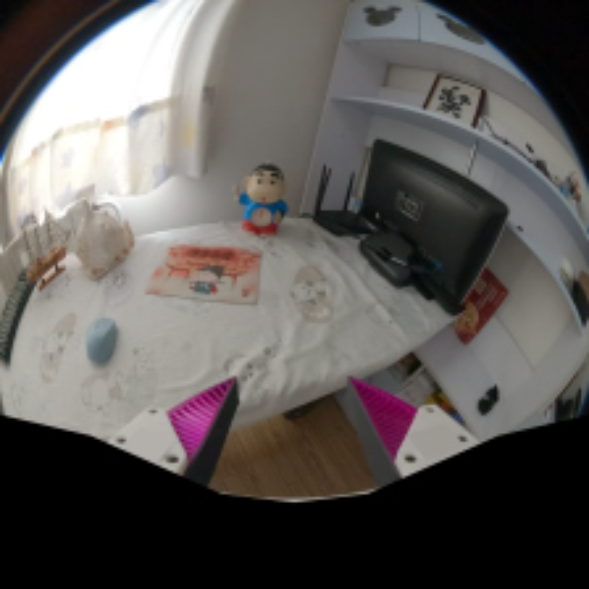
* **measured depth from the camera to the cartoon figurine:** 582 millimetres.
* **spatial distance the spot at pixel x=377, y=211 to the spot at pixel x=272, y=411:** 700 millimetres.
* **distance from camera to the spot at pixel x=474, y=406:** 539 millimetres.
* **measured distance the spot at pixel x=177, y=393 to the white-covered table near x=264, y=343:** 182 millimetres.
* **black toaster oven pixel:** No black toaster oven in view.
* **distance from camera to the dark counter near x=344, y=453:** No dark counter visible.
